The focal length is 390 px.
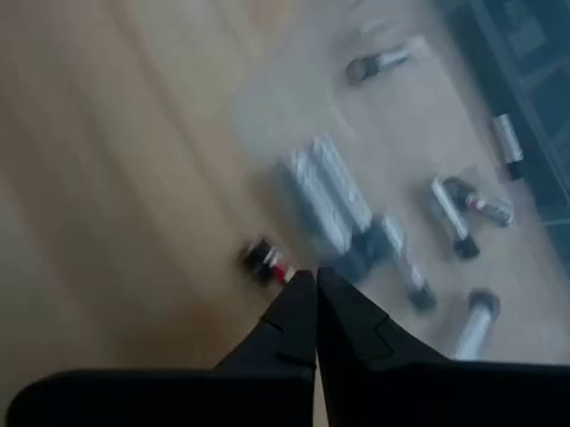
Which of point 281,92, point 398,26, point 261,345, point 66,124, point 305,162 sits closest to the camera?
point 261,345

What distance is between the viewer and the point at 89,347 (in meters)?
0.088

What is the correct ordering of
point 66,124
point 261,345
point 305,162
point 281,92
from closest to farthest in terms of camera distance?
point 261,345 < point 66,124 < point 305,162 < point 281,92

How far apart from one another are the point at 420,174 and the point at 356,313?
0.441 ft

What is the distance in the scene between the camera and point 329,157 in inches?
5.28

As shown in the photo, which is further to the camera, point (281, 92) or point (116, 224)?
point (281, 92)

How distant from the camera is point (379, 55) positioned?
0.651 feet

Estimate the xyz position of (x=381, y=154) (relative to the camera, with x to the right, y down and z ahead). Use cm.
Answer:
(4.4, -2.7, 17.8)

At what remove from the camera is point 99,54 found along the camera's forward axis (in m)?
0.109

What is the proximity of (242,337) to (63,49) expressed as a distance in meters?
0.095

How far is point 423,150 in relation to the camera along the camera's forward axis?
0.200 meters

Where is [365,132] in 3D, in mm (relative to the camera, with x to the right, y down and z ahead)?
(36, -36, 176)

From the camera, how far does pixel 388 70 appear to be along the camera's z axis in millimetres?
202

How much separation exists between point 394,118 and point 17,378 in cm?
18.0

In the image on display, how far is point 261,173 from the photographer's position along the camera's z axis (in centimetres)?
13.2

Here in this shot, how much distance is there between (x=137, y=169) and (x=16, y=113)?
0.031 m

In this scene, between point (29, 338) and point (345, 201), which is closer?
point (29, 338)

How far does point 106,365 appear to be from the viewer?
3.48 inches

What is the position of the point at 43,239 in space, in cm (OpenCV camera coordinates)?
(-5.7, 0.6, 8.8)

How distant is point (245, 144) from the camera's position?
13.2 cm

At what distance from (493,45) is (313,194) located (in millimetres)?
204

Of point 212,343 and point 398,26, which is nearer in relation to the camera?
point 212,343

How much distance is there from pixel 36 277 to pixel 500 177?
25.4 centimetres
